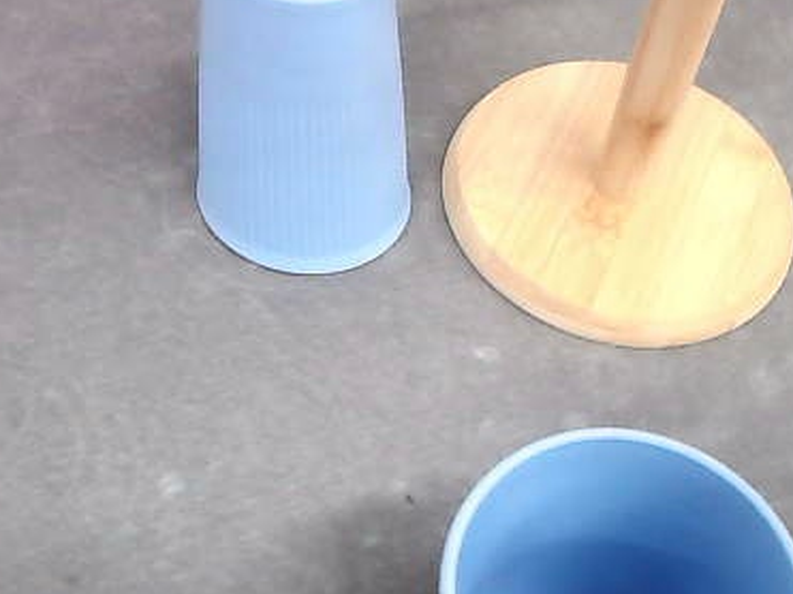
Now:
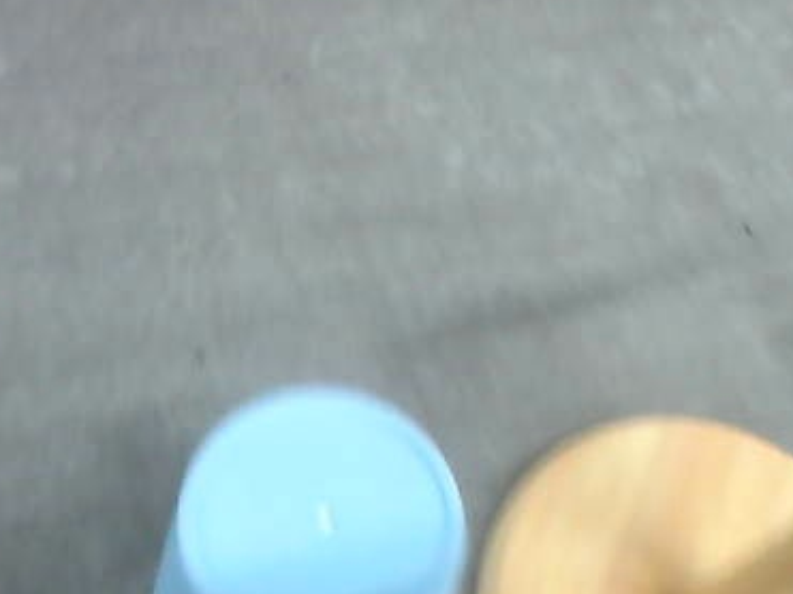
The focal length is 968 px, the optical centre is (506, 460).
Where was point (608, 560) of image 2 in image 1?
[540, 139]
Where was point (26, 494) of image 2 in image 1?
[112, 96]
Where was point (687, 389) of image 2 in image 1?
[607, 56]
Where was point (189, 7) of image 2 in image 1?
out of view
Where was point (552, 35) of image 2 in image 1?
out of view
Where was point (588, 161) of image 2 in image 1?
out of view
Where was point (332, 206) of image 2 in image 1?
out of view
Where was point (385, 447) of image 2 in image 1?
out of view
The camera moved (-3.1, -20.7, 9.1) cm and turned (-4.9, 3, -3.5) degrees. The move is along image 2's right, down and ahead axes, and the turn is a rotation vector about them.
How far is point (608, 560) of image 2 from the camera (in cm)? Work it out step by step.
Match in image 1: (540, 139)
Lens distortion: small
Without the rotation = (540, 139) rotated by (4.9, -3, 3.5) degrees = (512, 46)
Disparity in y = 46 - 560 = -514 px
Pixels from centre = 46 - 460 = -414 px
Depth = (focal length * move down - pixels from centre * move ahead) / disparity = (968 * (-20.7) - (-414) * 9.1) / (-514) = (-20037.6 - (-3767.4)) / (-514) = -16270.2 / (-514) = 31.7 cm
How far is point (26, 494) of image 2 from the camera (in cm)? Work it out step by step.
Match in image 1: (112, 96)
Lens distortion: small
Without the rotation = (112, 96) rotated by (4.9, -3, 3.5) degrees = (62, -39)
Disparity in y = -39 - 494 = -533 px
Pixels from centre = -39 - 460 = -499 px
Depth = (focal length * move down - pixels from centre * move ahead) / disparity = (968 * (-20.7) - (-499) * 9.1) / (-533) = (-20037.6 - (-4540.9)) / (-533) = -15496.7 / (-533) = 29.1 cm
